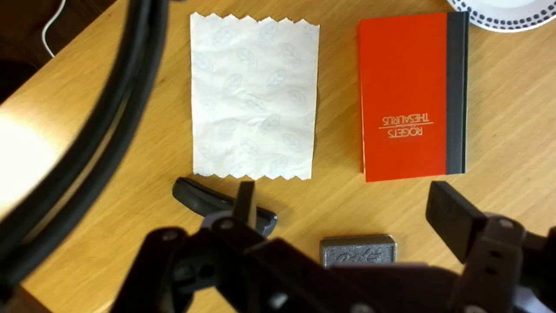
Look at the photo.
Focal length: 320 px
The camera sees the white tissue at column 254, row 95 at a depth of 49.7 cm.
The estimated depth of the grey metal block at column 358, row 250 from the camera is 53.4 cm.
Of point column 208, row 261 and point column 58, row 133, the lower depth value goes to point column 208, row 261.
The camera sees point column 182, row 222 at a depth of 52.7 cm.
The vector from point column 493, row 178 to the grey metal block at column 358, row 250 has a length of 26.5 cm.
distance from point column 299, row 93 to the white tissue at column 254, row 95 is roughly 7.0 cm
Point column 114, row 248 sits 52.8 cm from the camera.
